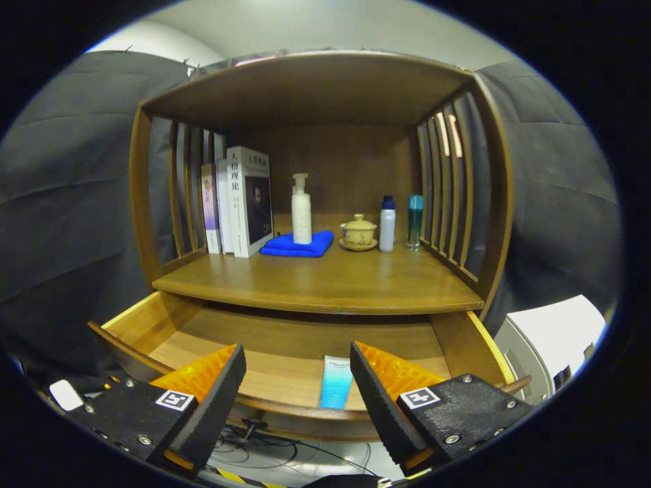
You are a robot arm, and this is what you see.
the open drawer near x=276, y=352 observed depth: 302 mm.
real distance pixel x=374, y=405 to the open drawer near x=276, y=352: 266 mm.
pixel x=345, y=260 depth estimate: 419 mm.
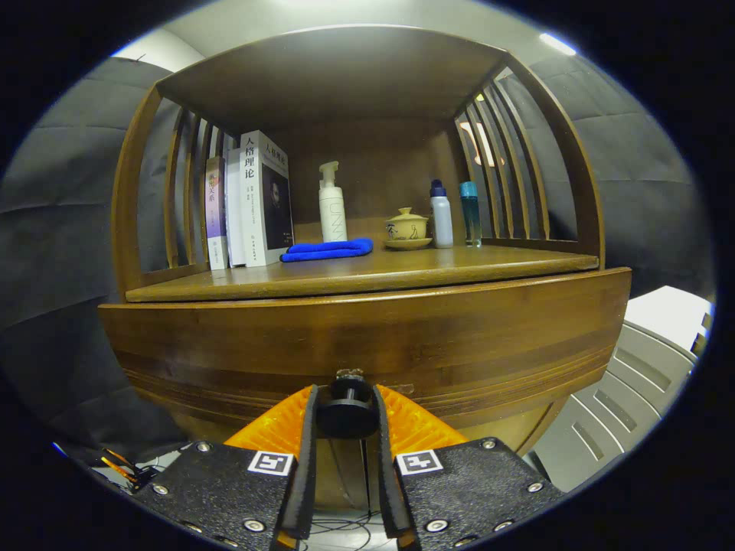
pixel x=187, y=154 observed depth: 288 mm.
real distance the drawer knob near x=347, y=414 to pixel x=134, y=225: 317 mm.
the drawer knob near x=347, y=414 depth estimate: 110 mm.
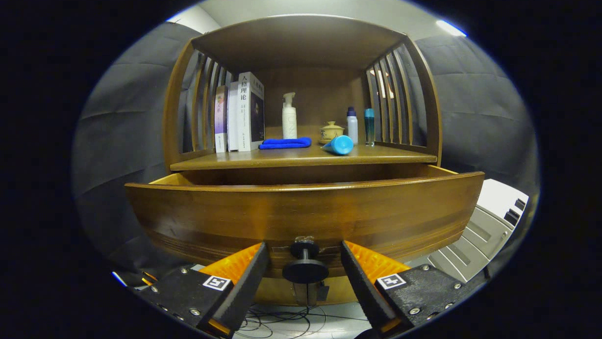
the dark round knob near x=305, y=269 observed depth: 102 mm.
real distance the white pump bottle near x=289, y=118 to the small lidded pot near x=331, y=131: 131 mm.
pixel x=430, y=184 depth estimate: 125 mm.
